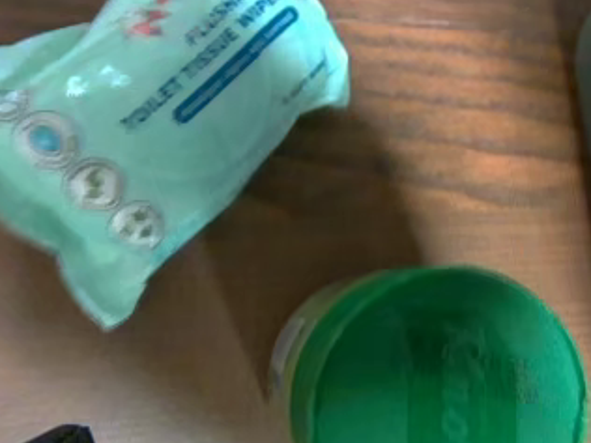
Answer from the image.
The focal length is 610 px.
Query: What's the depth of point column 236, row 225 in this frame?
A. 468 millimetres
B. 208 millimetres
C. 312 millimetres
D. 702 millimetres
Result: B. 208 millimetres
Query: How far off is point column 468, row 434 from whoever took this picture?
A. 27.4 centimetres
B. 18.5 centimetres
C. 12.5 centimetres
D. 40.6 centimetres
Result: C. 12.5 centimetres
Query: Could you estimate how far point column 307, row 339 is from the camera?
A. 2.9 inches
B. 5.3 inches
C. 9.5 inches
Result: B. 5.3 inches
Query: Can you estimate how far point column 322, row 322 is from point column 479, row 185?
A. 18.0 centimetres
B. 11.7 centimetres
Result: B. 11.7 centimetres
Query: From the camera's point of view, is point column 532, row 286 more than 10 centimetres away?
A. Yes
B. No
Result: A. Yes
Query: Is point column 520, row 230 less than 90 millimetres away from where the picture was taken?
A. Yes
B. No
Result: B. No
